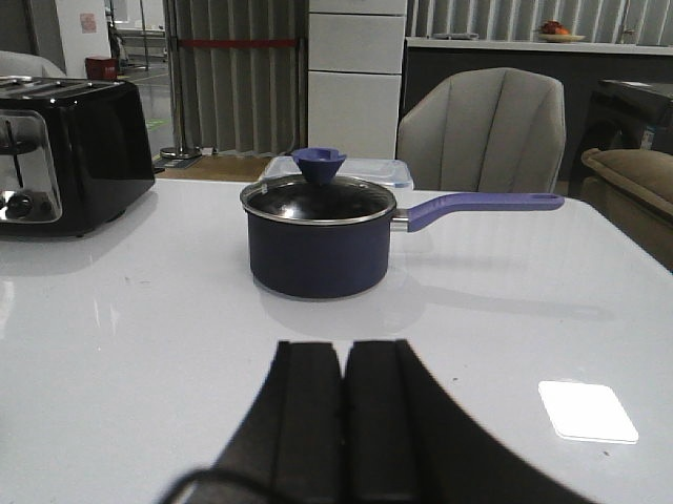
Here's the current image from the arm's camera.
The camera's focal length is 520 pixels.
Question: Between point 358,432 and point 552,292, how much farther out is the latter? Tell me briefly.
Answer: by 49.6 cm

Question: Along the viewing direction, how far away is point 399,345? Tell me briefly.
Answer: Close to 11.2 cm.

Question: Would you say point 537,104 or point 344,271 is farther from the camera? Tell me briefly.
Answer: Point 537,104 is further away.

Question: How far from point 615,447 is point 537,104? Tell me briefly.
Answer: About 124.5 cm, straight-line.

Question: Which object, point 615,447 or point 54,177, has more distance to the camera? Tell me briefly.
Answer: Looks like point 54,177.

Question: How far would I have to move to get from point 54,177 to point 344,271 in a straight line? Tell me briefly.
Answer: About 37.4 cm apart.

